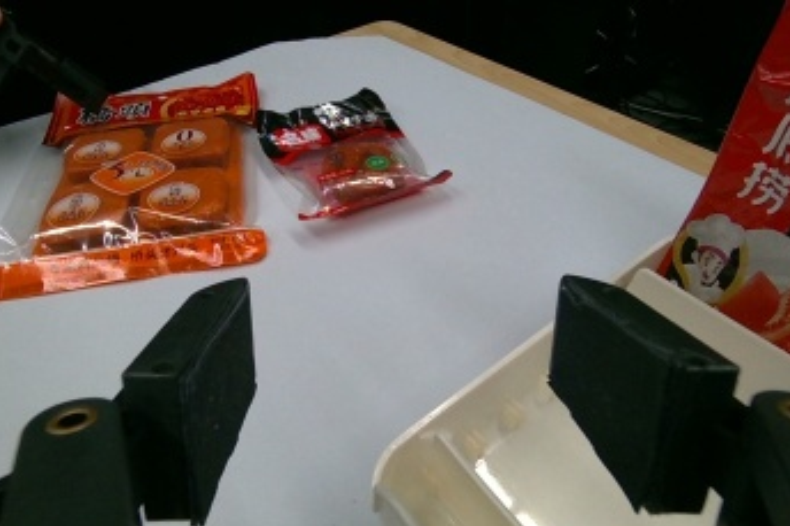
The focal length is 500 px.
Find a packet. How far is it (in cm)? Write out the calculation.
Location: (127, 212)
Edge pixels: (15, 199), (248, 173)
Span in the image = sqrt((248 - 15)^2 + (199 - 173)^2) = 234 px
Real span ≈ 17.4 cm
Distance from the camera = focal length * real span / span in the image = 500 * 17.4 / 234 = 37.2 cm
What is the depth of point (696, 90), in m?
1.672
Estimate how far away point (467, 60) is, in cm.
57.1
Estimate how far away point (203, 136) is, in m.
0.409
